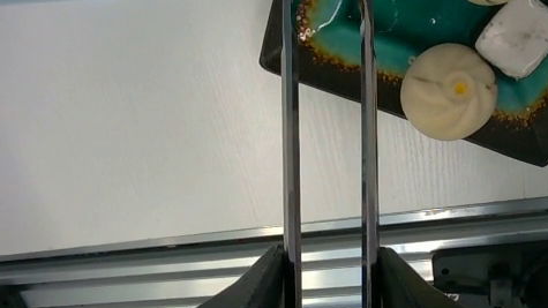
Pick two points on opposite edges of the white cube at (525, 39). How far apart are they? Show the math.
Physical span ≈ 3.8 cm
Edges: (496, 15), (545, 57)
Span in the image = sqrt((545 - 496)^2 + (57 - 15)^2) = 65 px
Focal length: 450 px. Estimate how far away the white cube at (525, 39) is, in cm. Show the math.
Depth = focal length * physical span / span in the image = 450 * 3.8 / 65 = 26.3 cm
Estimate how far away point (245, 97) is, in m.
0.333
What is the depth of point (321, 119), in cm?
33.4
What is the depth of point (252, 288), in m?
0.105
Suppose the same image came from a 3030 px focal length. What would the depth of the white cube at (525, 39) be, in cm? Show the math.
Depth = focal length * physical span / span in the image = 3030 * 3.8 / 65 = 177.1 cm
